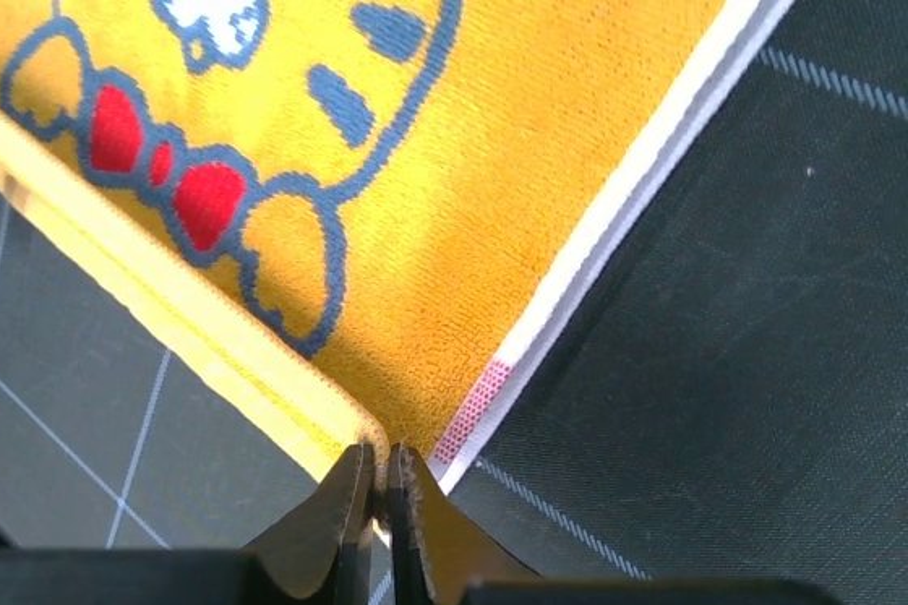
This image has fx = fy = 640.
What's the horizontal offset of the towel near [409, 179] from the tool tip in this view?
7 millimeters right.
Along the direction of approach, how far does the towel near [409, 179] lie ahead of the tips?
61 millimeters.
